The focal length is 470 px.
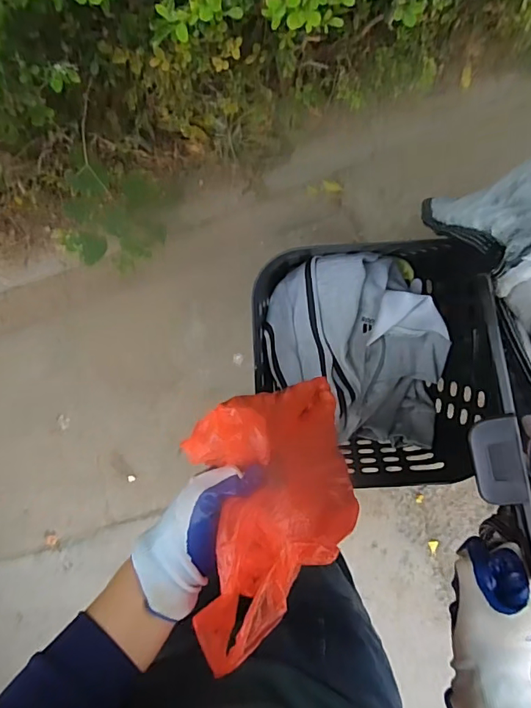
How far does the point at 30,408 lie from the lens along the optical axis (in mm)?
1441

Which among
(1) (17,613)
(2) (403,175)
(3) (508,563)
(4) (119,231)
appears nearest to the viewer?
(3) (508,563)

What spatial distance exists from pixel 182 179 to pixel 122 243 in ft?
0.754

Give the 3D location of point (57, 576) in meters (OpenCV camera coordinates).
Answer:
(-0.643, 0.686, 1.462)

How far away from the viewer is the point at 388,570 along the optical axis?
1393mm

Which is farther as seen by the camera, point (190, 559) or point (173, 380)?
point (173, 380)

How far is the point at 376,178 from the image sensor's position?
51.69 inches

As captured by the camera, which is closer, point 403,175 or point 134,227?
point 134,227

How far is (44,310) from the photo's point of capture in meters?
1.371

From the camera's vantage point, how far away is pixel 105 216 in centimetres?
114.0

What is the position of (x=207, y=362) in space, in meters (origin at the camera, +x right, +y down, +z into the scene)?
(-0.172, 0.026, 1.399)

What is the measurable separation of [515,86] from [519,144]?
0.439 feet

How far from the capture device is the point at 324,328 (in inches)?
27.89

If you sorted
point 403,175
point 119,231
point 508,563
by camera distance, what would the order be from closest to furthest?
point 508,563 → point 119,231 → point 403,175

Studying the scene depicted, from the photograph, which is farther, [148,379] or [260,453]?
[148,379]

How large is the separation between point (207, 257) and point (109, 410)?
21.19 inches

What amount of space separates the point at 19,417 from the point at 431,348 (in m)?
1.249

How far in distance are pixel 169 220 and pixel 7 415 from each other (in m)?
0.783

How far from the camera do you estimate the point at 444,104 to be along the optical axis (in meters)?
1.207

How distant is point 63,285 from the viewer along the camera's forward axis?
1343 millimetres

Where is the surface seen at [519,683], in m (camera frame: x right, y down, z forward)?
(0.202, 0.263, 0.378)

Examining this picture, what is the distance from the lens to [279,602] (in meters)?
0.409

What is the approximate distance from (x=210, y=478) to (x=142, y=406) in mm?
1047
